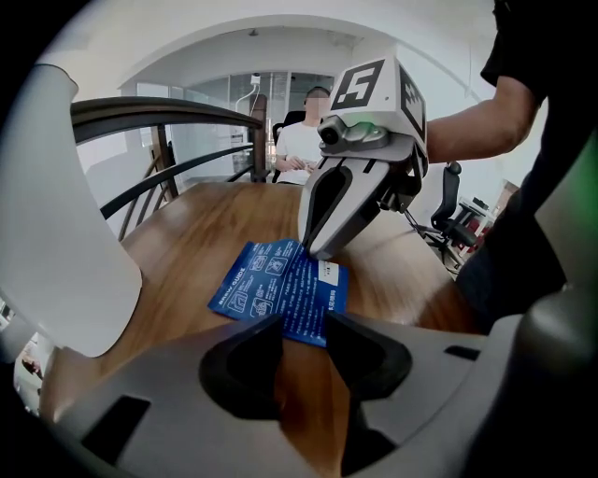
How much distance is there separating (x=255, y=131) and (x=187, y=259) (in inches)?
54.01

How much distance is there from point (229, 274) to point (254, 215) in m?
0.135

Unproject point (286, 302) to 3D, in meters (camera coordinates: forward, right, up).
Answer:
(0.116, -0.013, -0.054)

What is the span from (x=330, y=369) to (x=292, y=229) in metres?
0.183

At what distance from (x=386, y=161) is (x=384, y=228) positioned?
0.200m

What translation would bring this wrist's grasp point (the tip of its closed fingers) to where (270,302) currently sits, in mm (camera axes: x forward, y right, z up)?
(7, -35, 0)

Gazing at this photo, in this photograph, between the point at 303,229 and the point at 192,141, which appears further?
the point at 192,141

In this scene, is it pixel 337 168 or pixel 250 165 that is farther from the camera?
pixel 250 165

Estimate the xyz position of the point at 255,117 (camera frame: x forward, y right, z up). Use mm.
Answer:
(1031, -430, 1165)

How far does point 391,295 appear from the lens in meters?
0.141

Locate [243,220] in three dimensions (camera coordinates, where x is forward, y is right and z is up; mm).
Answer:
(228, -99, 35)

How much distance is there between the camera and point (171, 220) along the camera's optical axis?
0.214m

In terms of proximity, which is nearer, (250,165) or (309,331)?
(309,331)

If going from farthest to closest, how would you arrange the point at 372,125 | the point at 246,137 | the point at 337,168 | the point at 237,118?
the point at 246,137
the point at 237,118
the point at 337,168
the point at 372,125

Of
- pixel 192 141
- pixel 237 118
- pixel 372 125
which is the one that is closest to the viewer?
pixel 372 125

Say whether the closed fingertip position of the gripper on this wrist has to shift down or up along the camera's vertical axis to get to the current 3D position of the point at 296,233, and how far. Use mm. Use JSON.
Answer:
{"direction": "up", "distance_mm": 64}

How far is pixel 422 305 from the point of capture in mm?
129

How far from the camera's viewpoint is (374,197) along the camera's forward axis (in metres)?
0.101

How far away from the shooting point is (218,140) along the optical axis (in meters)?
2.459

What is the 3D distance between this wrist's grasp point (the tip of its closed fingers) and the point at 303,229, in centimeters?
7.2

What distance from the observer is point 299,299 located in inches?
4.64

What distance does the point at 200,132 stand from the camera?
7.218 feet

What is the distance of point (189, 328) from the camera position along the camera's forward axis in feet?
0.310

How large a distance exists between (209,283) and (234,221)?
12.1cm

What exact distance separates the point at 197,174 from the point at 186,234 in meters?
4.351

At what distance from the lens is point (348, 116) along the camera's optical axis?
0.096 meters

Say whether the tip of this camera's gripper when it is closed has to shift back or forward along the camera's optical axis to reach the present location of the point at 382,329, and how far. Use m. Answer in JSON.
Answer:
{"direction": "back", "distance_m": 0.052}
